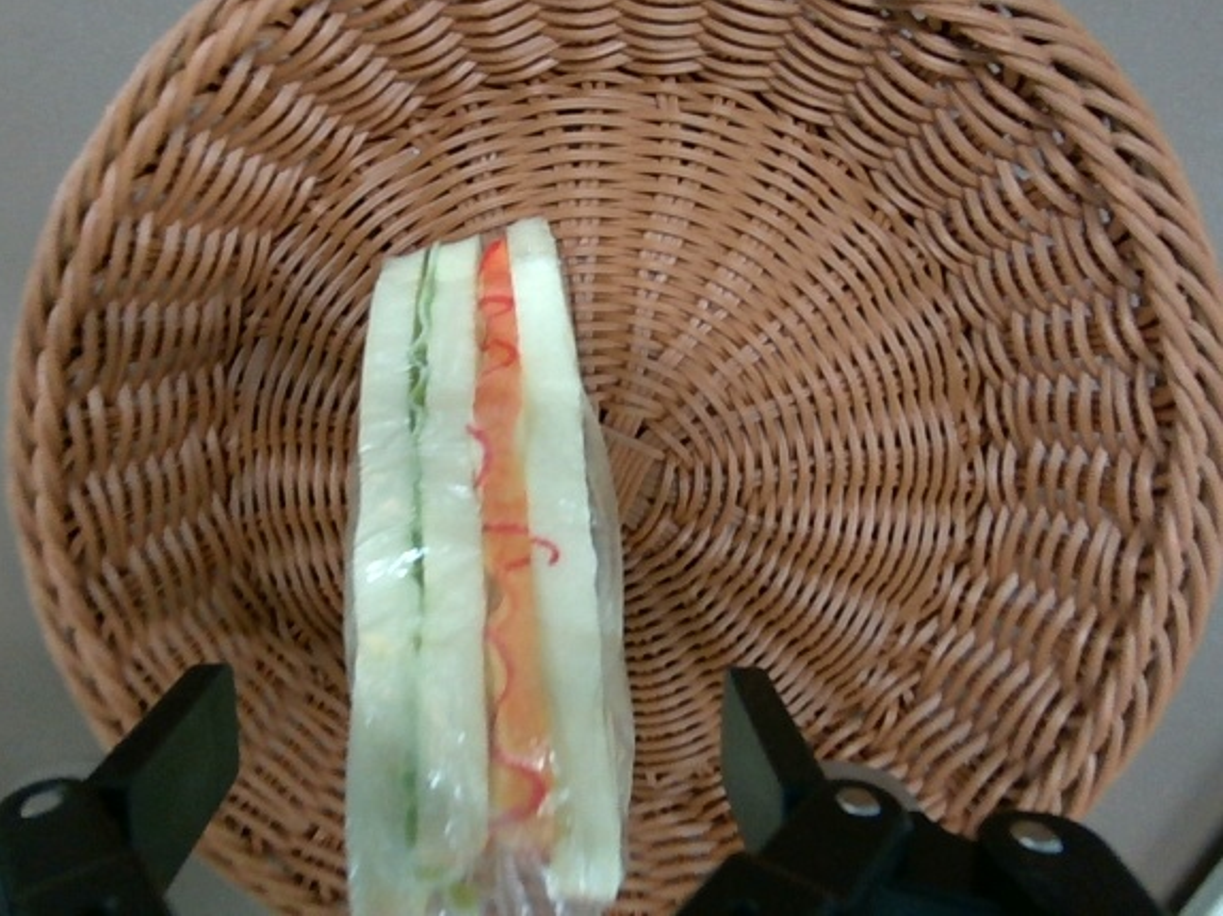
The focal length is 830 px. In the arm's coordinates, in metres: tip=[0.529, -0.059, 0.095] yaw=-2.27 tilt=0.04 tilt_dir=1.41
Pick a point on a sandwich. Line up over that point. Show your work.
Sandwich: pixel (484, 597)
Going straight down, the gripper lands at: (485, 680)
Gap right in the picture: about 0.001 m
Gap up in the picture: about 0.020 m
Picture right, in the arm's axes = (cos(yaw), sin(yaw)) = (cos(-2.27), sin(-2.27)) = (-0.644, -0.765)
Picture up, in the arm's axes = (-sin(yaw), cos(yaw)) = (0.765, -0.644)
Move = gap right * picture right + gap up * picture up = 0.001 * (-0.644, -0.765) + 0.020 * (0.765, -0.644) = (0.015, -0.014) m
New position = tip + move = (0.529, -0.059) + (0.015, -0.014) = (0.544, -0.073) m
Distance to move = sqrt(0.015^2 + (-0.014)^2) = 0.021 m
Already lined up (within 0.02 m)? 0.021 >= 0.02, so no
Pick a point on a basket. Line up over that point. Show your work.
Basket: pixel (883, 320)
Going straight down, the gripper lands at: (485, 680)
Gap right in the picture: about 0.101 m
Gap up in the picture: about 0.064 m
Picture right, in the arm's axes = (cos(yaw), sin(yaw)) = (cos(-2.27), sin(-2.27)) = (-0.644, -0.765)
Picture up, in the arm's axes = (-sin(yaw), cos(yaw)) = (0.765, -0.644)
Move = gap right * picture right + gap up * picture up = 0.101 * (-0.644, -0.765) + 0.064 * (0.765, -0.644) = (-0.016, -0.118) m
New position = tip + move = (0.529, -0.059) + (-0.016, -0.118) = (0.513, -0.177) m
Distance to move = sqrt((-0.016)^2 + (-0.118)^2) = 0.119 m
Already lined up (within 0.02 m)? 0.119 >= 0.02, so no
